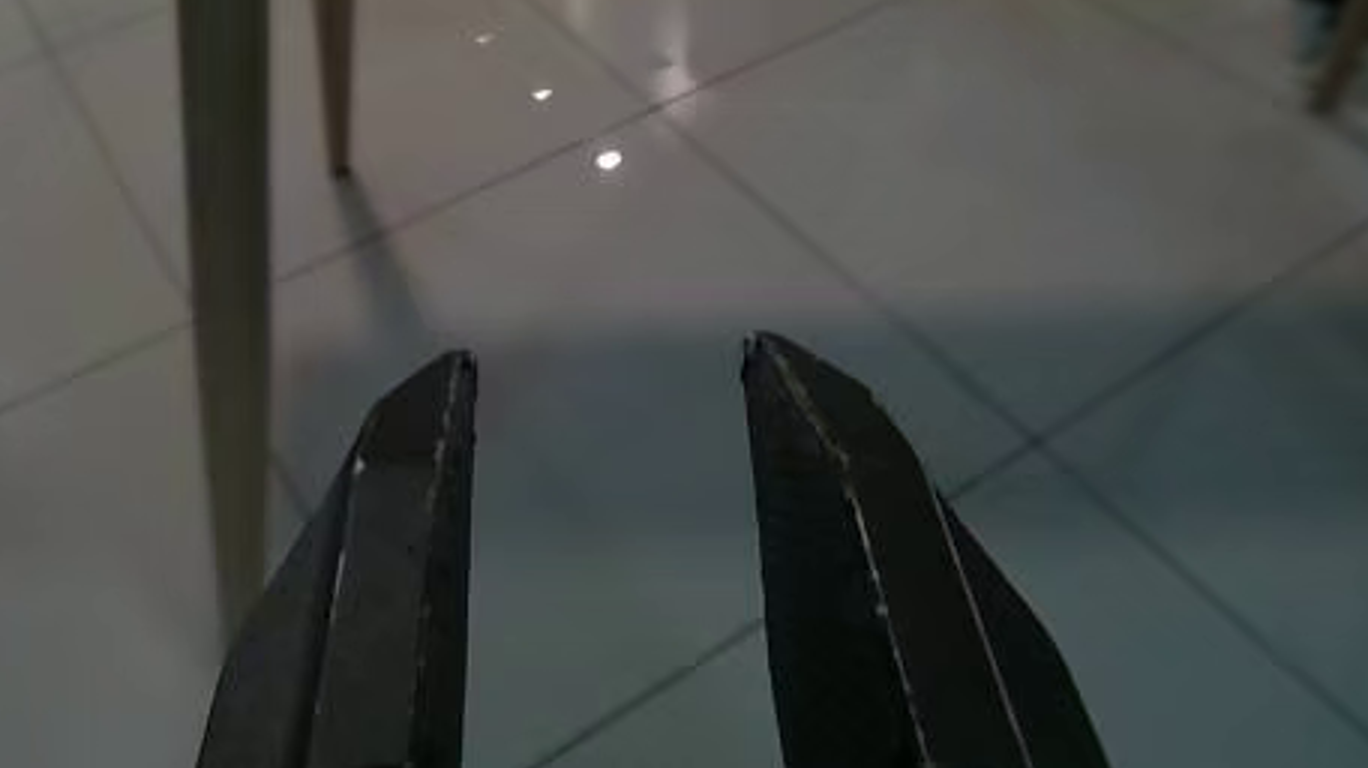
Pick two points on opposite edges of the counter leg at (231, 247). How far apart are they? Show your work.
Physical span ≈ 4.1 cm
Endpoints: (186, 247), (267, 247)
Span in the image = 267 - 186 = 81 px
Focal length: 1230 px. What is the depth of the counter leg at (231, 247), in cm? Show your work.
Distance = focal length · physical span / span in the image = 1230 · 4.1 / 81 = 62.3 cm
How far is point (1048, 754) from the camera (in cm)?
6.7
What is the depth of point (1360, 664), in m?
0.85
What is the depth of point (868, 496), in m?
0.08
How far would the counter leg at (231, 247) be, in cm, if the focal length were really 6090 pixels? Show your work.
Distance = focal length · physical span / span in the image = 6090 · 4.1 / 81 = 308.3 cm
